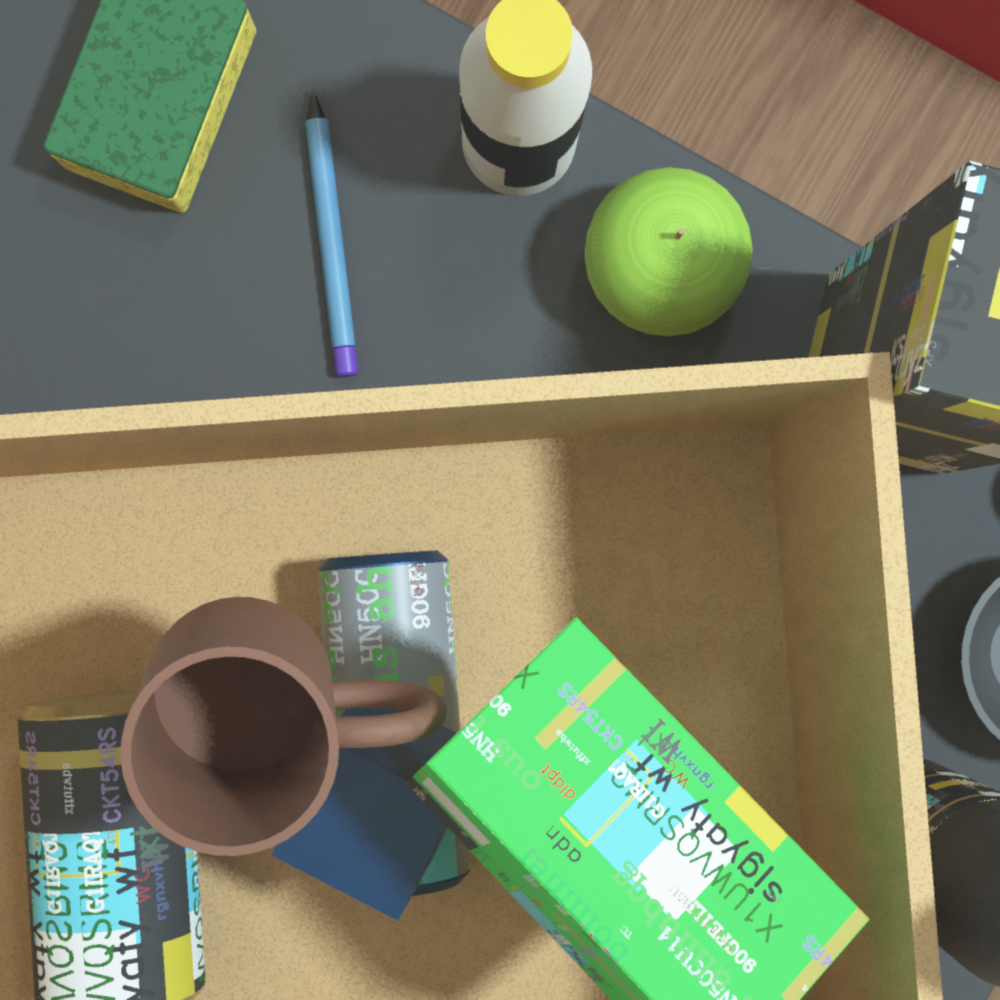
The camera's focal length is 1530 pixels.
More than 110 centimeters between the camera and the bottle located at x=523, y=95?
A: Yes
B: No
B
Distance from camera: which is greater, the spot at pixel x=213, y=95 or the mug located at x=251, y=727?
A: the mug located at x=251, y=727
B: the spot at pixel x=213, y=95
B
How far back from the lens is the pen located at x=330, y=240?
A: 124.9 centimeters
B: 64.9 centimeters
B
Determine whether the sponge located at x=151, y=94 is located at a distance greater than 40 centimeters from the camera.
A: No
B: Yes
B
